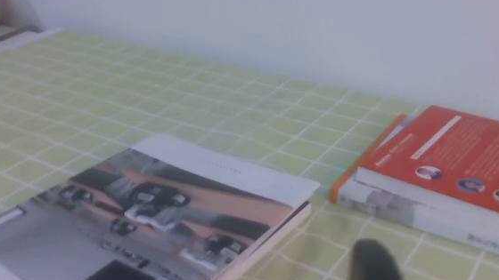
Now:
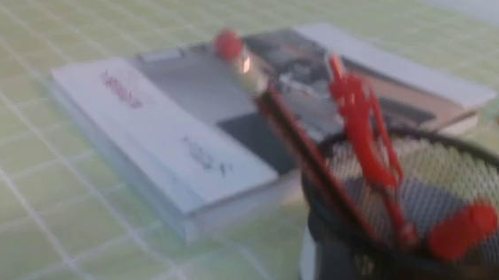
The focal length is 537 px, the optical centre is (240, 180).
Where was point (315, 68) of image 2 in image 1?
[159, 192]
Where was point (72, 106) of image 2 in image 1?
out of view
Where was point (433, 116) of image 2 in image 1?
[266, 227]
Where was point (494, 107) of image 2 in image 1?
[327, 182]
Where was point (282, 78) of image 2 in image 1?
[127, 214]
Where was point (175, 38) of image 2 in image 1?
[19, 177]
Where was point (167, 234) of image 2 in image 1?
out of view
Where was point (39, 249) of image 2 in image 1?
out of view
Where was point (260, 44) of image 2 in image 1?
[102, 176]
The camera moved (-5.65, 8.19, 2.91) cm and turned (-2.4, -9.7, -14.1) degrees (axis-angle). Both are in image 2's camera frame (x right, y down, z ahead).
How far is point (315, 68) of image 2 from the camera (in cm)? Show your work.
Same point in image 1: (159, 192)
Lens distortion: small
Corrected for the turn = (159, 192) rotated by (2.4, 9.7, 14.1) degrees = (252, 161)
Parallax in y = 161 - 68 = 93 px
Pixels from centre = 161 - 180 = -19 px
Depth = (focal length * move down - pixels from centre * move ahead) / parallax = (537 * 8.19 - (-19) * 2.91) / 93 = (4398.03 - (-55.29)) / 93 = 4453.32 / 93 = 47.9 cm
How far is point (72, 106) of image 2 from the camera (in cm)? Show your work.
Same point in image 1: out of view, so can't triangulate
Depth by eye ~ 40.8 cm
